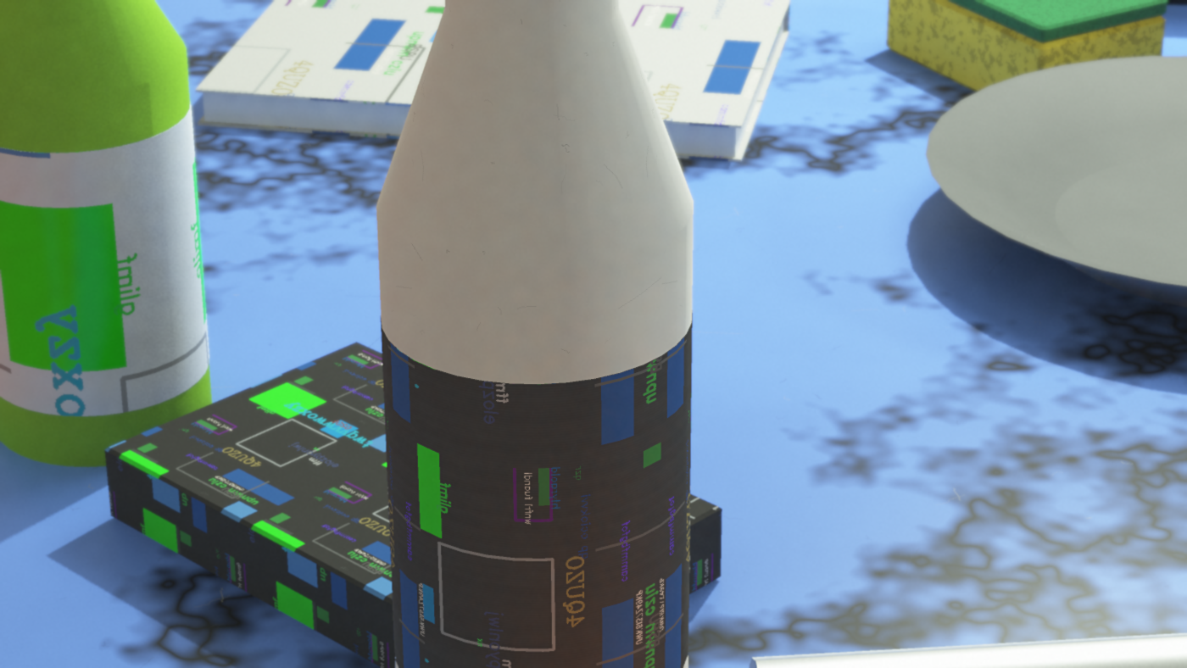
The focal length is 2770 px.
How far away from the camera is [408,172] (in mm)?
508

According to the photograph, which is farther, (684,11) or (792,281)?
(684,11)

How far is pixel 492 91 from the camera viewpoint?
1.622ft

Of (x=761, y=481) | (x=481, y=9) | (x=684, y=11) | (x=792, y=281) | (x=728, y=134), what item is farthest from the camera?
(x=684, y=11)

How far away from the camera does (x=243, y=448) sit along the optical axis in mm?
685

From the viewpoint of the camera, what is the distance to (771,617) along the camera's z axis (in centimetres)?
65.1

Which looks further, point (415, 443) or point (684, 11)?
point (684, 11)

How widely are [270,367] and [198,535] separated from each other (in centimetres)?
11.0

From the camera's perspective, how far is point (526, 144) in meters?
0.494

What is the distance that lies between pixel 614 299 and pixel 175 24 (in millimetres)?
556

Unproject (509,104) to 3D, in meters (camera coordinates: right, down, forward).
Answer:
(-0.015, -0.041, 0.494)

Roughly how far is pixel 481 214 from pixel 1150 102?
0.462 meters

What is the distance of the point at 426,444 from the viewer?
20.54 inches

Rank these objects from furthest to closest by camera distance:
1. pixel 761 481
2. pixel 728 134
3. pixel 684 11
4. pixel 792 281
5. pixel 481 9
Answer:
1. pixel 684 11
2. pixel 728 134
3. pixel 792 281
4. pixel 761 481
5. pixel 481 9

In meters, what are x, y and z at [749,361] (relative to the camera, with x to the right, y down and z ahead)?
(0.043, 0.008, 0.772)

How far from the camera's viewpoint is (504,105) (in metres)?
0.494

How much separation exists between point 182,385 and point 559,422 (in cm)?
23.5

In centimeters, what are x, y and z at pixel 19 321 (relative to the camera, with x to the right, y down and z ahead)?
(-14.6, -0.3, 70.4)

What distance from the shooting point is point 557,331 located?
0.503 meters

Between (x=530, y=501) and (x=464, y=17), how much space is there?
91 millimetres

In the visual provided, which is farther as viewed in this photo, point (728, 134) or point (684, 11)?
point (684, 11)

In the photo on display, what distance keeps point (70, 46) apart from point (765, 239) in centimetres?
25.2

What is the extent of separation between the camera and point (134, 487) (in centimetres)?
68.2
